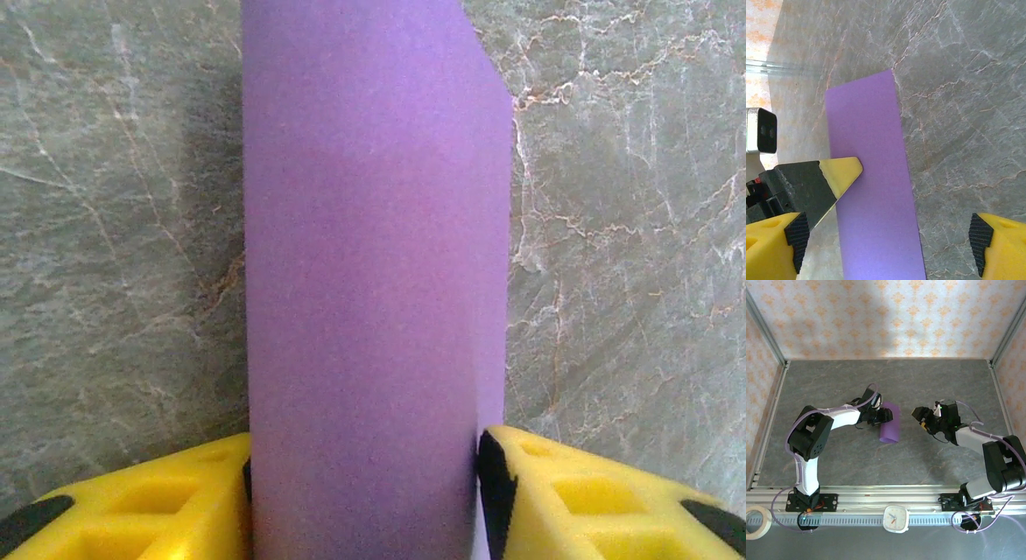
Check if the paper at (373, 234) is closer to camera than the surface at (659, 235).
yes
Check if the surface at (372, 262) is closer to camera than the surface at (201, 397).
yes
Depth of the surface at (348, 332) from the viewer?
6.6 centimeters
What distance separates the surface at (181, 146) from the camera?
8.2 centimeters
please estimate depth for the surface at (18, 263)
7.1 centimeters
